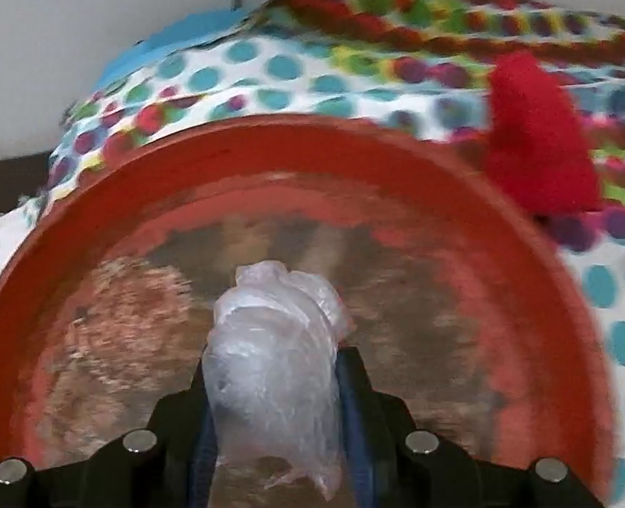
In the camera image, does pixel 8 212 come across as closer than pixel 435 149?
No

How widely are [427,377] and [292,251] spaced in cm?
9.6

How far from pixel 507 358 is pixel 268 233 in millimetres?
142

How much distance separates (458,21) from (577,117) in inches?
6.02

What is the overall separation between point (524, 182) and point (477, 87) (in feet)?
0.34

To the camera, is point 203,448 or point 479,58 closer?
point 203,448

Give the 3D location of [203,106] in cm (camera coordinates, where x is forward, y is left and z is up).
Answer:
(26.2, 6.9, 9.5)

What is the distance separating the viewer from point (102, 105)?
0.29 metres

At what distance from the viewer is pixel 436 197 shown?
217 mm

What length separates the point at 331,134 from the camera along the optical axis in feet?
0.73

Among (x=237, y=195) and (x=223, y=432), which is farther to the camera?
(x=237, y=195)

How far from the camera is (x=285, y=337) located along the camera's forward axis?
11.0cm

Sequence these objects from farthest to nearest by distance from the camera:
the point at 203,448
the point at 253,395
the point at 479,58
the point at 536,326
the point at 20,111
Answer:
the point at 20,111 > the point at 479,58 > the point at 536,326 > the point at 253,395 > the point at 203,448

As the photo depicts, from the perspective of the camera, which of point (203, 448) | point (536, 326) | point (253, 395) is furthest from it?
point (536, 326)

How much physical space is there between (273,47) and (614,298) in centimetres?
26.9

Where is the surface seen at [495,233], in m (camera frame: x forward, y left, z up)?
(0.196, -0.088, 0.009)

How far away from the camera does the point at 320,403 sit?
0.362 feet

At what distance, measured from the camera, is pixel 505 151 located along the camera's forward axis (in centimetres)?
21.7

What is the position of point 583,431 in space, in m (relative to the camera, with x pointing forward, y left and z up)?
(0.145, -0.114, -0.074)

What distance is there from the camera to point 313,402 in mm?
109

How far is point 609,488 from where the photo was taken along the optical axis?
0.12 m

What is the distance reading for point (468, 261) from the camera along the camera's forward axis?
0.21 metres

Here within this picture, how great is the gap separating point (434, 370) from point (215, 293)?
0.12 metres
